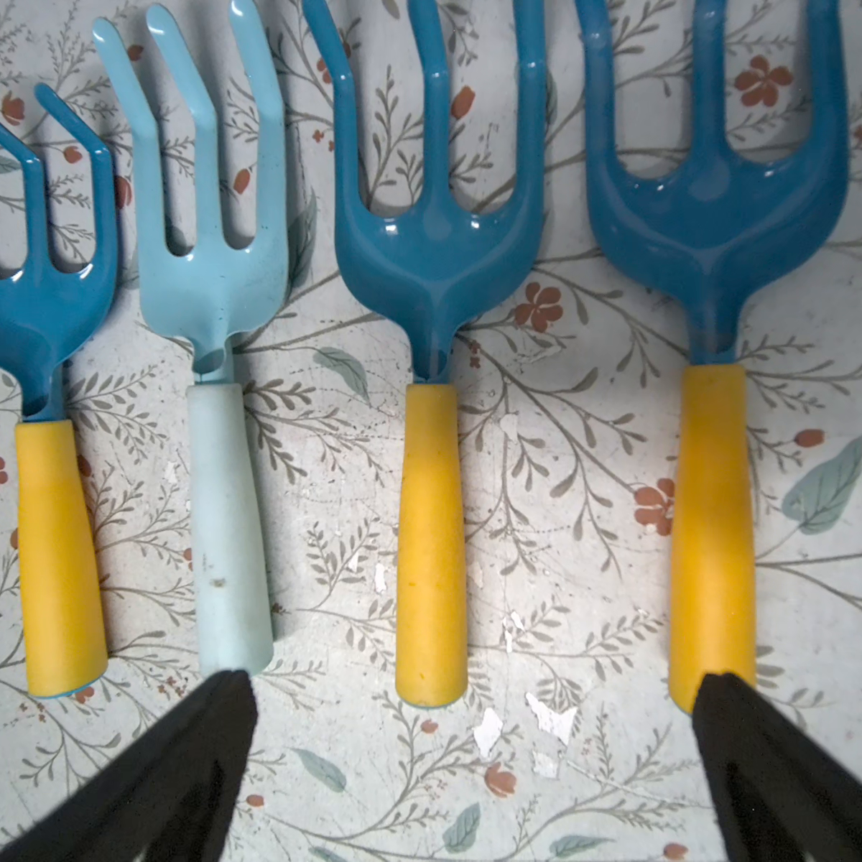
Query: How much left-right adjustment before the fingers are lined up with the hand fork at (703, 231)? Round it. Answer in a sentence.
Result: To be in line with the hand fork at (703, 231), the fingertips should slide 7 cm right.
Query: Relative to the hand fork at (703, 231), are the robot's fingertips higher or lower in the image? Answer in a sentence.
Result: The robot's fingertips are lower in the image.
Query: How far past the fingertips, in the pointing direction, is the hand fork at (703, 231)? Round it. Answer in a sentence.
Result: To be level with the hand fork at (703, 231), the gripper must still advance 10 cm.
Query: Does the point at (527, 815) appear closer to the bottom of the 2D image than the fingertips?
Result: Yes.
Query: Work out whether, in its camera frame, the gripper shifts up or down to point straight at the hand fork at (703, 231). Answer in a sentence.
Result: To be aimed dead at the hand fork at (703, 231), I should move in my camera view up.
